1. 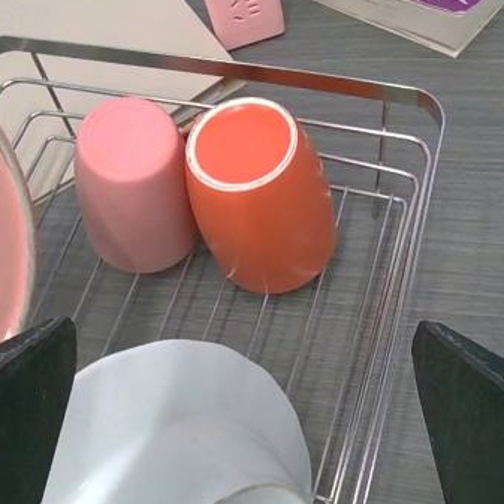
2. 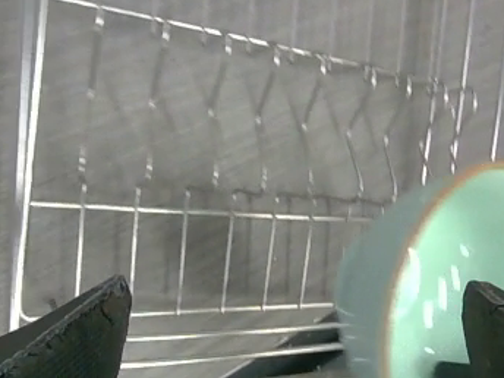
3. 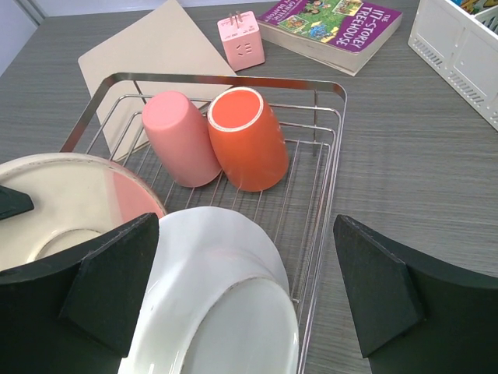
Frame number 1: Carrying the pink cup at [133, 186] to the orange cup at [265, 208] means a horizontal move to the right in the frame.
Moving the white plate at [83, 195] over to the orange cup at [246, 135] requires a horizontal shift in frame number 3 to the right.
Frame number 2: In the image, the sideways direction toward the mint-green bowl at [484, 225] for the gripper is right.
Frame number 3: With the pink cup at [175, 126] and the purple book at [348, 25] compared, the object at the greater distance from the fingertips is the purple book.
